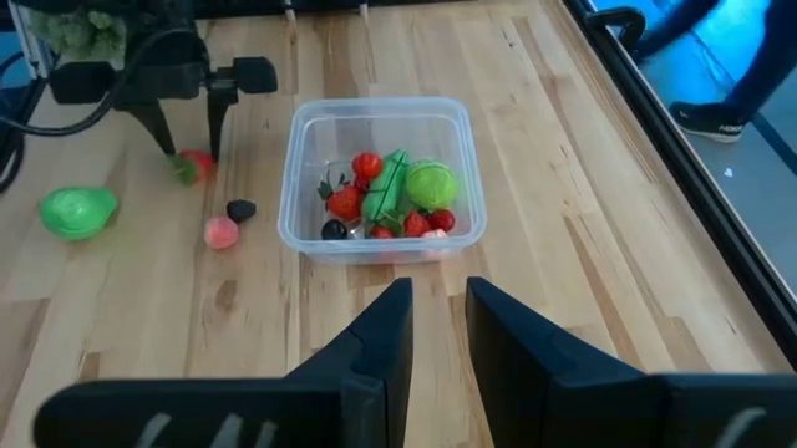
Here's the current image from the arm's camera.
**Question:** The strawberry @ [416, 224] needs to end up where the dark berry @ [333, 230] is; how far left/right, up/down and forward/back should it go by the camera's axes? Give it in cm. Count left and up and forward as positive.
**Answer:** [+7.9, -0.6, +1.0]

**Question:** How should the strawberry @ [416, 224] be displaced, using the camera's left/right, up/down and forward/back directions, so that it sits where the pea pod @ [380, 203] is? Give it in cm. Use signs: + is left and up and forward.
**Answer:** [+3.4, +2.0, +0.6]

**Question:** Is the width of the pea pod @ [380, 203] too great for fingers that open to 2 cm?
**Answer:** Yes.

